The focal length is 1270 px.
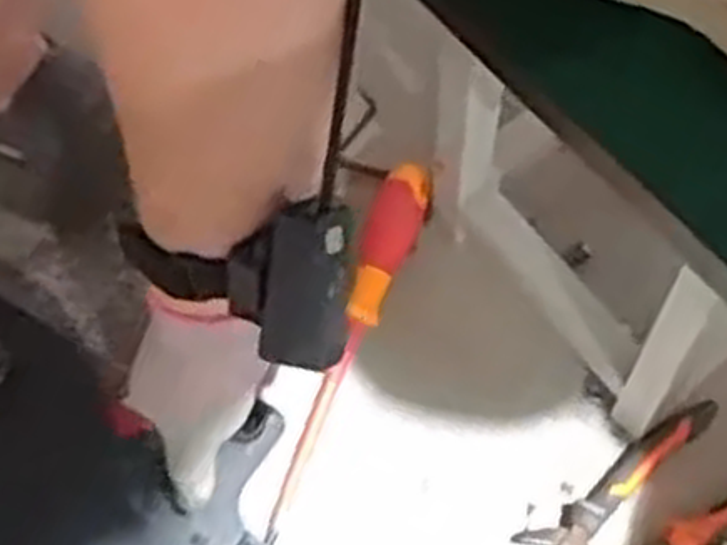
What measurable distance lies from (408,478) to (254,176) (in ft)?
0.963

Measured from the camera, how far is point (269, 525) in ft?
2.455

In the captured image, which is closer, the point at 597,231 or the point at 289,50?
the point at 289,50

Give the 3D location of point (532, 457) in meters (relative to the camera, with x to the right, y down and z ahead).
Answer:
(0.101, 0.111, 0.754)

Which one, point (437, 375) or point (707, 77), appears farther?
point (437, 375)

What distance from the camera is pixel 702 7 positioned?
461 millimetres

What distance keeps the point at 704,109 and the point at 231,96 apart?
180 mm

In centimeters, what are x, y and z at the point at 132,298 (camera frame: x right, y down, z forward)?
(-14.3, 1.6, 80.3)

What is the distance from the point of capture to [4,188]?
820 millimetres

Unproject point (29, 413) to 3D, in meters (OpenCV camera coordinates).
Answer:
(-0.192, 0.081, 0.747)

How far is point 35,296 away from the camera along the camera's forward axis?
82.8 cm

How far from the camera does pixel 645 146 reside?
0.485 meters

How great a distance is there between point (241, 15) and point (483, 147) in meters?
0.322

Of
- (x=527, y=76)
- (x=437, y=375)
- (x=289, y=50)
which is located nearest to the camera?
(x=289, y=50)

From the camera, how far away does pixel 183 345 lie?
1.946ft

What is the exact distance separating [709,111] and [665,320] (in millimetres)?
163

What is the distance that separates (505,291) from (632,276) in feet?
0.277

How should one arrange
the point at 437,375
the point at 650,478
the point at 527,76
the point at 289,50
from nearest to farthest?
the point at 289,50
the point at 527,76
the point at 650,478
the point at 437,375

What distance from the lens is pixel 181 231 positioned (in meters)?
0.540

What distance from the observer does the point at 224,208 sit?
52.6 centimetres

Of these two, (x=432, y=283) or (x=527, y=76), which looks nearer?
(x=527, y=76)

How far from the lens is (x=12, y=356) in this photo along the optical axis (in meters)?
0.763

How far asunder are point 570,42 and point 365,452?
334mm
